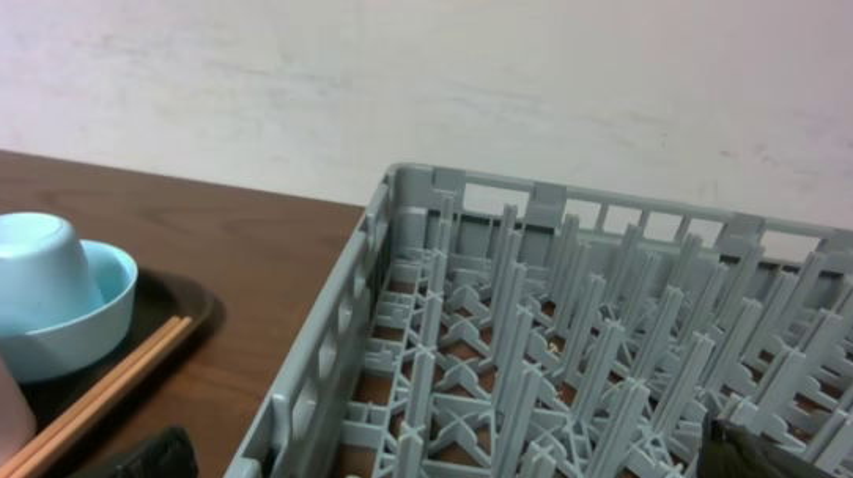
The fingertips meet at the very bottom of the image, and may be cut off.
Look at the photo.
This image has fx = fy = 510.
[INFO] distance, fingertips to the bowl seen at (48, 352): 0.305 metres
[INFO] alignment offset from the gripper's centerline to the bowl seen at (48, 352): left by 0.230 metres and down by 0.091 metres
